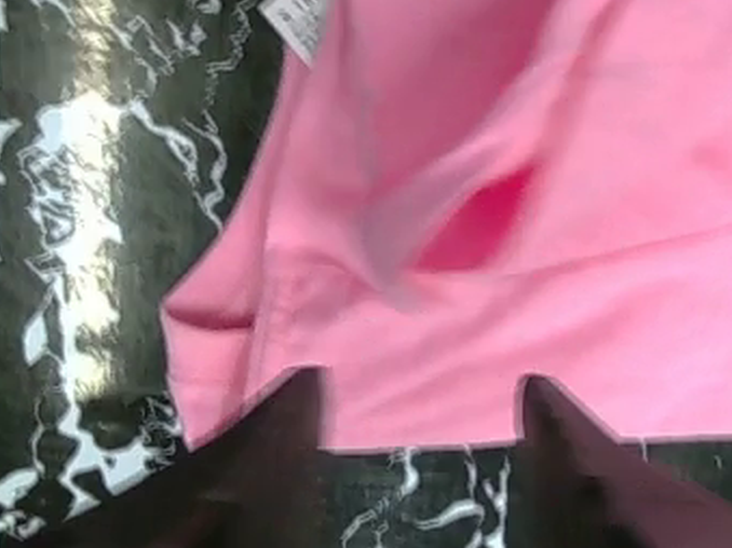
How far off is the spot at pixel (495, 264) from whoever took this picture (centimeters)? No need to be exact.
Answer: The spot at pixel (495, 264) is at a depth of 26 centimeters.
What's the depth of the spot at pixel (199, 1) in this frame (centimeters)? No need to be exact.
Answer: The spot at pixel (199, 1) appears at a camera distance of 23 centimeters.
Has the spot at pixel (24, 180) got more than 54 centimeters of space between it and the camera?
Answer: No
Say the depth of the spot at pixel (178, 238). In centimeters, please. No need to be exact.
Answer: Along the camera's viewing axis, the spot at pixel (178, 238) is 26 centimeters out.
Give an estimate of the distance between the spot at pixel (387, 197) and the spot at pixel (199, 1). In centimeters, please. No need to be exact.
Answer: The spot at pixel (387, 197) and the spot at pixel (199, 1) are 7 centimeters apart.
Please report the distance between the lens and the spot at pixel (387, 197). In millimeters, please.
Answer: Relative to the camera, the spot at pixel (387, 197) sits at a depth of 250 millimeters.
